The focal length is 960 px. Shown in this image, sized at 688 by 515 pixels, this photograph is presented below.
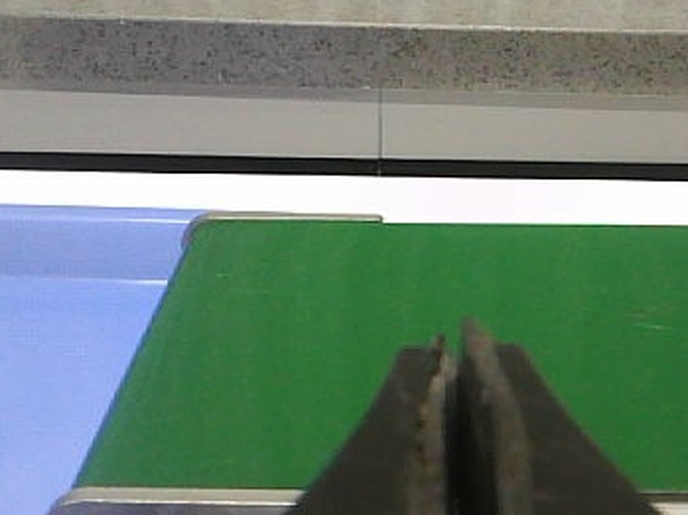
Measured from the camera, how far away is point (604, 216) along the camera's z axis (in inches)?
20.80

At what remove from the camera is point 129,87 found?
0.578 metres

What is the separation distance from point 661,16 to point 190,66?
0.902 feet

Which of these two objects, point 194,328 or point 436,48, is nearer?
point 194,328

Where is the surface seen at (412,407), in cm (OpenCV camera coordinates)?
(0.7, 1.6, 10.4)

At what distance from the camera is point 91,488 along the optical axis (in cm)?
27.1

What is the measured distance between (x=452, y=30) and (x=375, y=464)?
469 millimetres

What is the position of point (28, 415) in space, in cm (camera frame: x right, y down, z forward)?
(-12.3, 6.1, 40.6)

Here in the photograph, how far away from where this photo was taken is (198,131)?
1.963ft

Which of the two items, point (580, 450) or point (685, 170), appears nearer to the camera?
point (580, 450)

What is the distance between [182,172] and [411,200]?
0.149 m

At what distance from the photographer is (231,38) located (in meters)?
0.552

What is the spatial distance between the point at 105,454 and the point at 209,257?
4.13 inches

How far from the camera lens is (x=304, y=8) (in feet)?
1.854

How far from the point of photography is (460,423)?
12.1cm

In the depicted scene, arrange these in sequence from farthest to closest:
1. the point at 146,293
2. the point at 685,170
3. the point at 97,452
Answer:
1. the point at 685,170
2. the point at 146,293
3. the point at 97,452

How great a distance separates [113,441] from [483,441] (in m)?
0.200

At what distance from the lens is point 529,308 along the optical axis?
0.336 meters

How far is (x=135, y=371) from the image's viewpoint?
0.313 meters

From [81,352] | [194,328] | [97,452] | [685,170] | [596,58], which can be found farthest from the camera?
[685,170]

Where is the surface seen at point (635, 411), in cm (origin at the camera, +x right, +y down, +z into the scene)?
(8.8, 4.6, 28.7)

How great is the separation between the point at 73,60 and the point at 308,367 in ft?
1.081

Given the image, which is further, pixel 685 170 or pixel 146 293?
pixel 685 170
